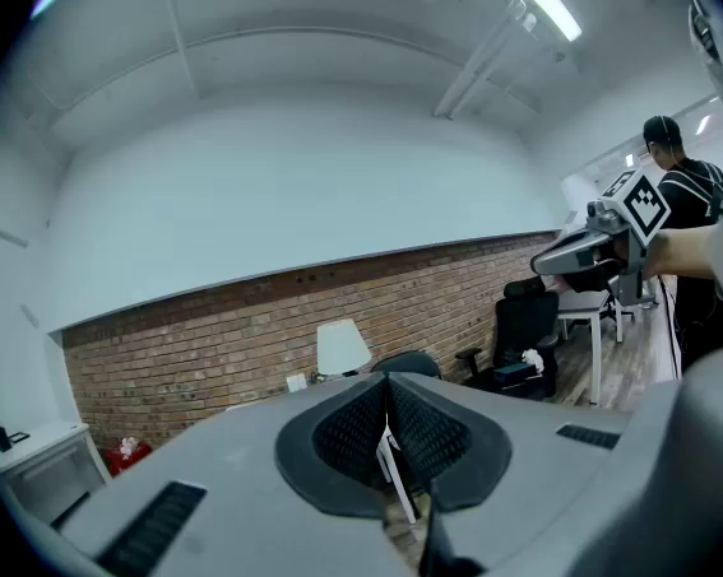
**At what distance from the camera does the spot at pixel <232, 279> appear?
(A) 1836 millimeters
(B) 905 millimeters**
B

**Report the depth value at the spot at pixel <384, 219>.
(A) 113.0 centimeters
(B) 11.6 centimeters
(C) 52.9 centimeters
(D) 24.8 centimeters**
A

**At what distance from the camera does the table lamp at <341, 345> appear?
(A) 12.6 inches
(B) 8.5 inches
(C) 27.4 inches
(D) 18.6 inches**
C

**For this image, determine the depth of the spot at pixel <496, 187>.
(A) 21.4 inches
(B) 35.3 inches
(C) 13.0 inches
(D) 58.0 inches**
D

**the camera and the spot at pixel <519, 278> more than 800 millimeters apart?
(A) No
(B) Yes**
B

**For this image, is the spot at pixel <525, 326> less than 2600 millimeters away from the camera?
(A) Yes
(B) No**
A

